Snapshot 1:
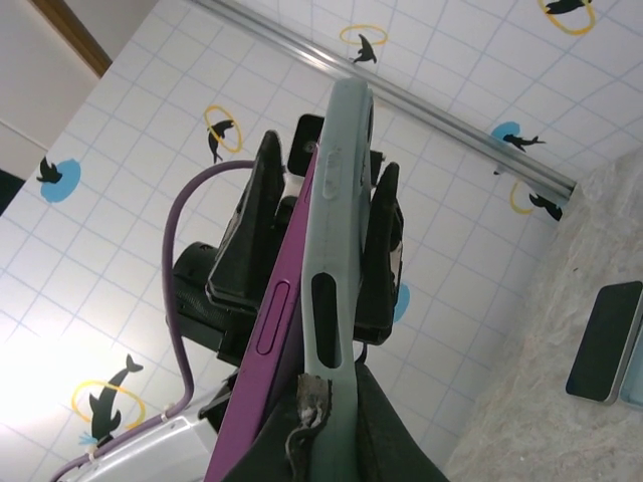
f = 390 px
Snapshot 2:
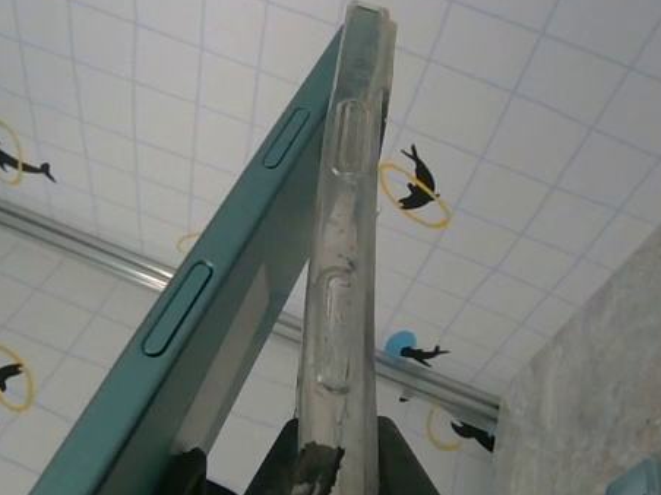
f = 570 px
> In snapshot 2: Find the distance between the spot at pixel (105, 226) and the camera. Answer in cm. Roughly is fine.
89 cm
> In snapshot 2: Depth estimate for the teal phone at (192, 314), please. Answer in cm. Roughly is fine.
10 cm
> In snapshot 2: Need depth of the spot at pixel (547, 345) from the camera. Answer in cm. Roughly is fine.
74 cm
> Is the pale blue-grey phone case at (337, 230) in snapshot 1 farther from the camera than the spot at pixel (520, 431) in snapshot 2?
no
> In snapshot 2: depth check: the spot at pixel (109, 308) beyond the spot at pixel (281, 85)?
yes
